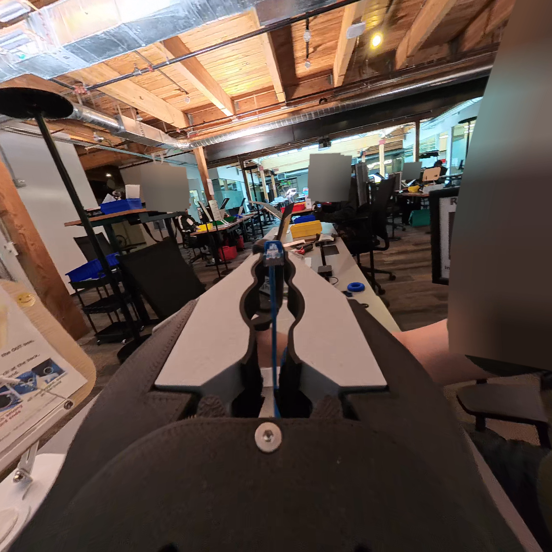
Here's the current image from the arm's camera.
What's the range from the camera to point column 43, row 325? 0.38 metres
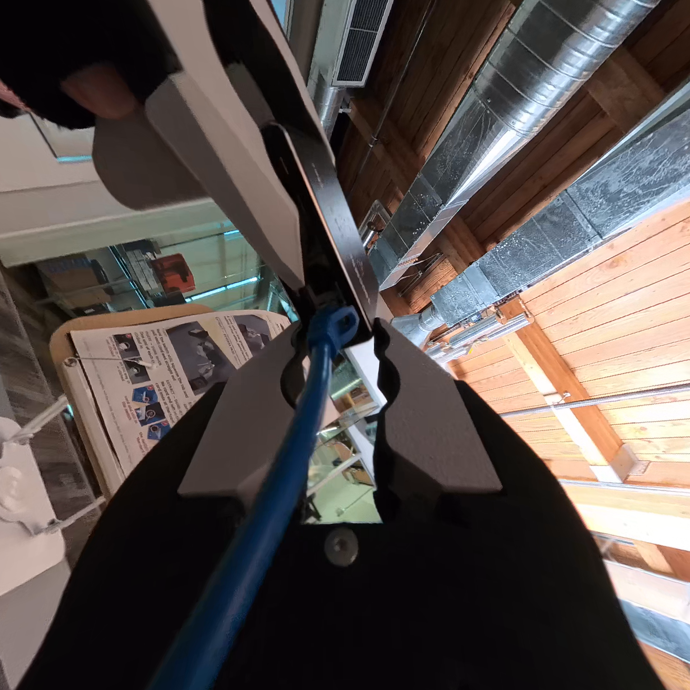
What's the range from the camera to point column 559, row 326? 2.31 metres
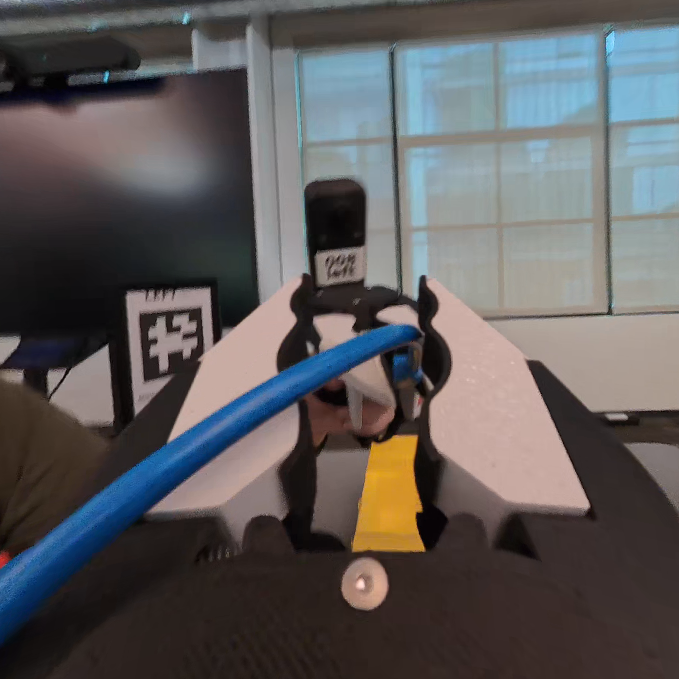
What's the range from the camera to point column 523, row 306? 2.84 metres
